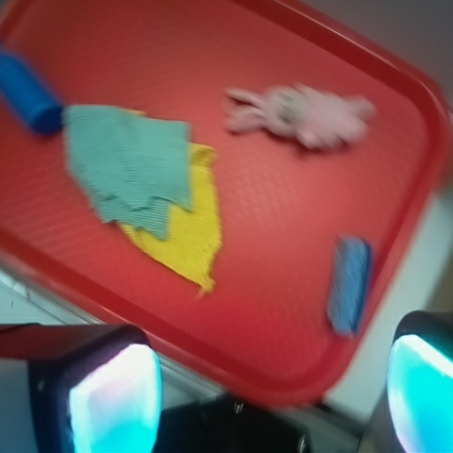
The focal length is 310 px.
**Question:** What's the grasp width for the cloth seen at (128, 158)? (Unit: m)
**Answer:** 0.108

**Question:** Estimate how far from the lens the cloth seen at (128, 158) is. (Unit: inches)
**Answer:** 10.8

